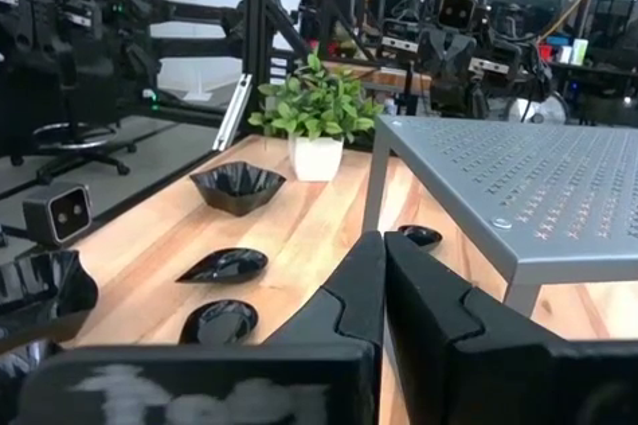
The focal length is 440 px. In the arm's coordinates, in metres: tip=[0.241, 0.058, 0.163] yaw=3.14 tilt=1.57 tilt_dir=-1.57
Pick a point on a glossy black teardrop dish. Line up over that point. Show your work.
Glossy black teardrop dish: pixel (223, 322)
Going straight down, the gripper lands: below the picture
Offset right in the picture ≈ -0.095 m
Offset up in the picture ≈ 0.168 m
Picture right, in the arm's axes = (cos(yaw), sin(yaw)) = (cos(3.14), sin(3.14)) = (-1.000, 0.002)
Picture up, in the arm's axes = (-sin(yaw), cos(yaw)) = (-0.002, -1.000)
Move = offset right × picture right + offset up × picture up = -0.095 × (-1.000, 0.002) + 0.168 × (-0.002, -1.000) = (0.095, -0.168) m
Target = tip + move = (0.241, 0.058) + (0.095, -0.168) = (0.336, -0.110) m
Distance to move = √(0.095² + (-0.168)²) = 0.193 m
Already lined up (within 0.02 m)? 0.193 ≥ 0.02, so no
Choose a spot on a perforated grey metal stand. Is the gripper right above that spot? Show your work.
Perforated grey metal stand: pixel (584, 203)
Going straight down, the gripper lands: below the picture
Offset right in the picture ≈ 0.113 m
Offset up in the picture ≈ 0.112 m
Picture right, in the arm's axes = (cos(yaw), sin(yaw)) = (cos(3.14), sin(3.14)) = (-1.000, 0.002)
Picture up, in the arm's axes = (-sin(yaw), cos(yaw)) = (-0.002, -1.000)
Move = offset right × picture right + offset up × picture up = 0.113 × (-1.000, 0.002) + 0.112 × (-0.002, -1.000) = (-0.113, -0.112) m
Target = tip + move = (0.241, 0.058) + (-0.113, -0.112) = (0.128, -0.054) m
Distance to move = √((-0.113)² + (-0.112)²) = 0.159 m
Lined up (within 0.02 m)? 0.159 ≥ 0.02, so no
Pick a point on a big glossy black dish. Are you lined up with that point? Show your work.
Big glossy black dish: pixel (238, 187)
Going straight down, the gripper lands: below the picture
Offset right in the picture ≈ -0.141 m
Offset up in the picture ≈ 0.402 m
Picture right, in the arm's axes = (cos(yaw), sin(yaw)) = (cos(3.14), sin(3.14)) = (-1.000, 0.002)
Picture up, in the arm's axes = (-sin(yaw), cos(yaw)) = (-0.002, -1.000)
Move = offset right × picture right + offset up × picture up = -0.141 × (-1.000, 0.002) + 0.402 × (-0.002, -1.000) = (0.140, -0.402) m
Target = tip + move = (0.241, 0.058) + (0.140, -0.402) = (0.381, -0.344) m
Distance to move = √(0.140² + (-0.402)²) = 0.426 m
Lined up (within 0.02 m)? 0.426 ≥ 0.02, so no
